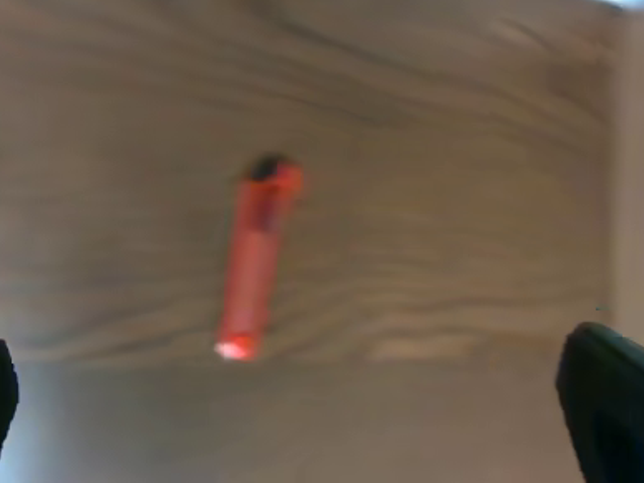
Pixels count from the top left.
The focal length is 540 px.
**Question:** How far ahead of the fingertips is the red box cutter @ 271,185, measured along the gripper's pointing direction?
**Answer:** Looks like 304 mm.

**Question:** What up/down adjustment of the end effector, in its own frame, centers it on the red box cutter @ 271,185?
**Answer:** Shift 103 mm down.

